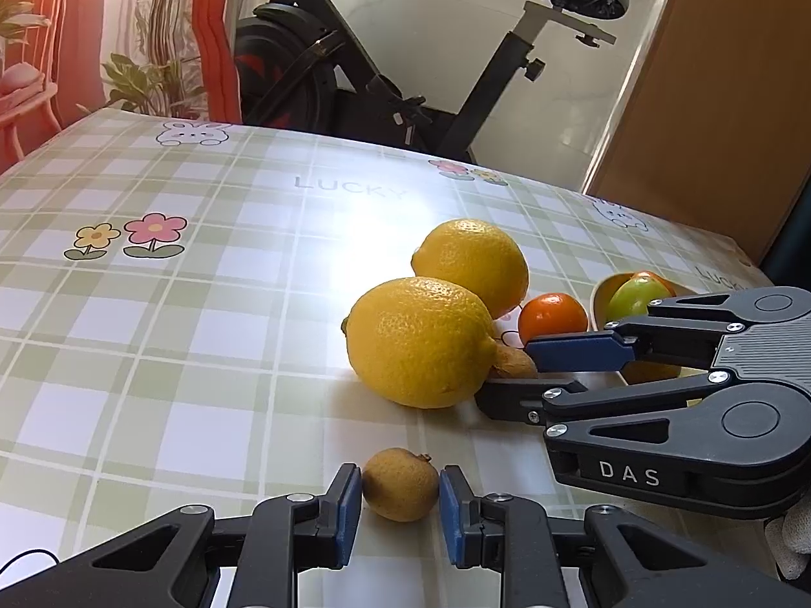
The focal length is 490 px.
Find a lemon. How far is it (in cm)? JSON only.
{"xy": [470, 253], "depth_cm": 23.4}
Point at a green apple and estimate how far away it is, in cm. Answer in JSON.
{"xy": [631, 300], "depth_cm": 26.1}
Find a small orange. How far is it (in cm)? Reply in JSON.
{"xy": [552, 312], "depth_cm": 24.4}
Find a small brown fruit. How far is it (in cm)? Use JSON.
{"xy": [401, 481], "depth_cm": 15.1}
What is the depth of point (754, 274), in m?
0.508
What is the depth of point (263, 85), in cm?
106.4
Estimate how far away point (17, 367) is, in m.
0.173
